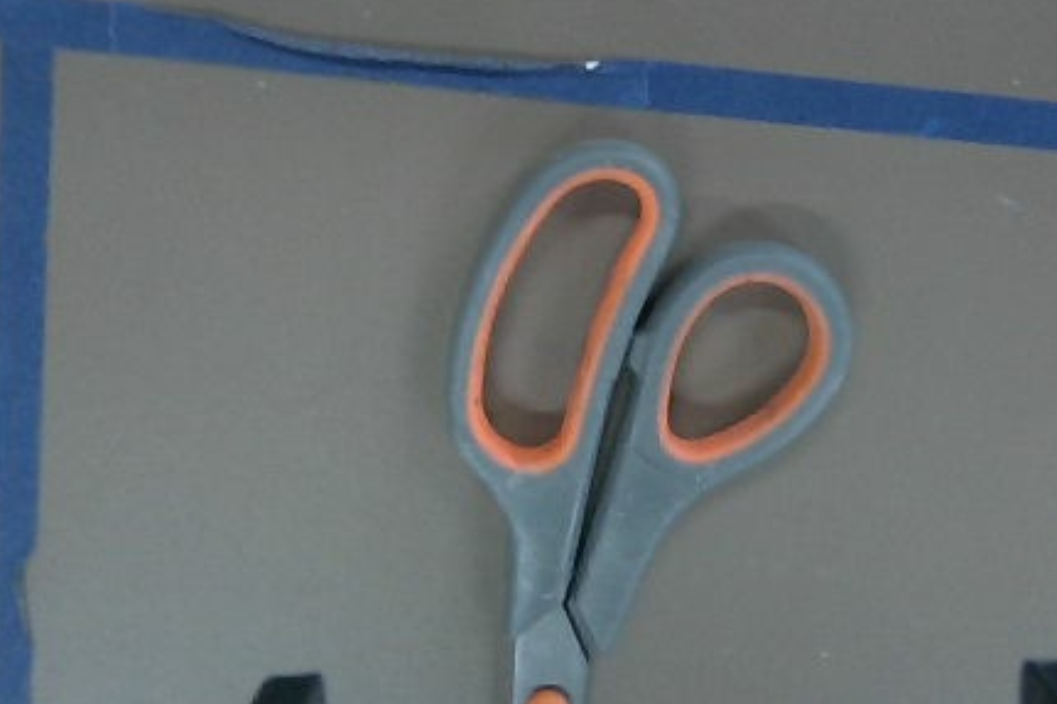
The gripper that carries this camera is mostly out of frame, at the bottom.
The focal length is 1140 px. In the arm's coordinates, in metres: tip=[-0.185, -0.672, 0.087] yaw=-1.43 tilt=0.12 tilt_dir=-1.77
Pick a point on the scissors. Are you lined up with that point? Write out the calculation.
Scissors: at (616, 450)
Going straight down, the gripper lands at: (601, 513)
Offset right in the picture ~ 0.003 m
Offset up in the picture ~ 0.014 m
Picture right, in the arm's axes = (cos(yaw), sin(yaw)) = (cos(-1.43), sin(-1.43)) = (0.140, -0.990)
Picture up, in the arm's axes = (-sin(yaw), cos(yaw)) = (0.990, 0.140)
Move = offset right * picture right + offset up * picture up = 0.003 * (0.140, -0.990) + 0.014 * (0.990, 0.140) = (0.014, -0.001) m
Target = tip + move = (-0.185, -0.672) + (0.014, -0.001) = (-0.171, -0.673) m
Distance to move = sqrt(0.014**2 + (-0.001)**2) = 0.014 m
Lined up (within 0.02 m)? 0.014 < 0.02, so yes
